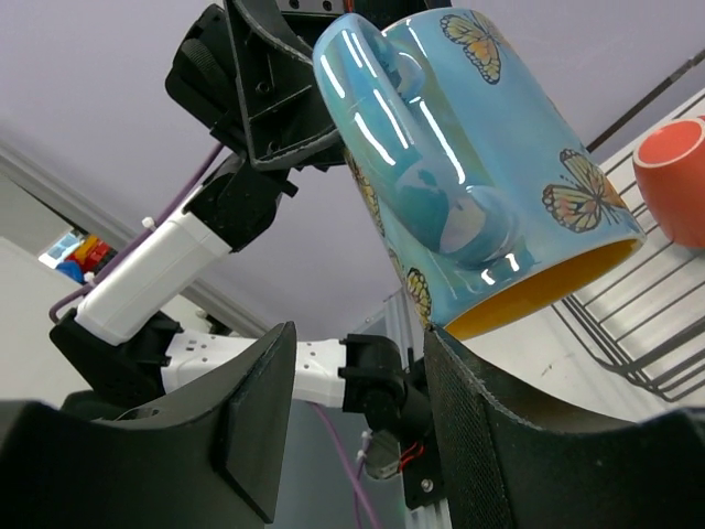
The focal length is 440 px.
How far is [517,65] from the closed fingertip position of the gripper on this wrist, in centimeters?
10.7

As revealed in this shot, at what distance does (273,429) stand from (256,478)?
0.017 m

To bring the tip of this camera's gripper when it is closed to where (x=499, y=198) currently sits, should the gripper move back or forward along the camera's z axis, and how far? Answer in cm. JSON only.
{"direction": "back", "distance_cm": 2.4}

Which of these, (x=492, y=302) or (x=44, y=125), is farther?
(x=44, y=125)

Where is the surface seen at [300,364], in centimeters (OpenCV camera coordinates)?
(-6.7, 10.1, 47.2)

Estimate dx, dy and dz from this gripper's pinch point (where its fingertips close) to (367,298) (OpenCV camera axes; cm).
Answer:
(1.2, 3.1, 65.3)

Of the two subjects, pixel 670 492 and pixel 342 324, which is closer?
pixel 670 492

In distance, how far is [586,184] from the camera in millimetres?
135

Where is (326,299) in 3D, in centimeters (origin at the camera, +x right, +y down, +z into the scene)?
(-6.4, 5.1, 80.3)

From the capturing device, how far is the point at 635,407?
0.383m

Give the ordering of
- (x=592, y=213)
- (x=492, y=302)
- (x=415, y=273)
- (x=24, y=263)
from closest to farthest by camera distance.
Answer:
(x=592, y=213) → (x=415, y=273) → (x=492, y=302) → (x=24, y=263)

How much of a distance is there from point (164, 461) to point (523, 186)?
4.65 inches

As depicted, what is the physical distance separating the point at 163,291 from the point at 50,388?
2.123 metres

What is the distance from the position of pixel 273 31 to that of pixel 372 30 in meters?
0.090

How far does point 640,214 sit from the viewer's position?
0.506 m

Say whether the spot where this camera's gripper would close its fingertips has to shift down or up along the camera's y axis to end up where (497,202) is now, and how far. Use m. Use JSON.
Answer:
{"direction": "up", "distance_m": 0.038}

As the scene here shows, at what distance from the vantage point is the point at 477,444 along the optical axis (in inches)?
3.13

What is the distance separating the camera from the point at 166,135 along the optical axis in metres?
0.627

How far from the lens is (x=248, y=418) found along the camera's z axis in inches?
3.42

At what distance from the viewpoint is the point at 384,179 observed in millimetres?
109

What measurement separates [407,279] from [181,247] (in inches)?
10.89

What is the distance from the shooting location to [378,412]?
0.481 metres

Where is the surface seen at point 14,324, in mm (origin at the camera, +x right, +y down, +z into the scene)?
(-1670, 256, 2062)

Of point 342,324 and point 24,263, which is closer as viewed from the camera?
point 342,324

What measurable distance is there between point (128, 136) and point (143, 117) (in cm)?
4.0

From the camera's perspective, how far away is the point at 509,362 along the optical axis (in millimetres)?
521

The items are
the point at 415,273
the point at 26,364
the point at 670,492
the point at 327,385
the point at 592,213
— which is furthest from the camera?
the point at 26,364
